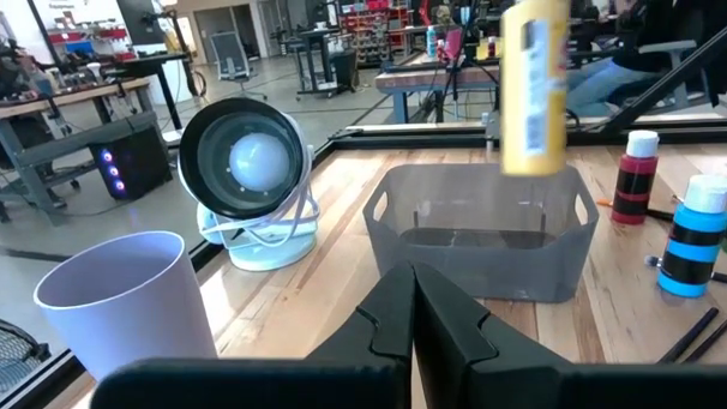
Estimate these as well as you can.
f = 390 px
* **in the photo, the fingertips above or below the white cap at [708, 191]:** Below
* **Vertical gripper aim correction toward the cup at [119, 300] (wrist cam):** Down
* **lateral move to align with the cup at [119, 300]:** 0.14 m left
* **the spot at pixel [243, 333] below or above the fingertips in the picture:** Below
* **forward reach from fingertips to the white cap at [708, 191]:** 0.18 m
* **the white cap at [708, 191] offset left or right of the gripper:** 0.24 m right
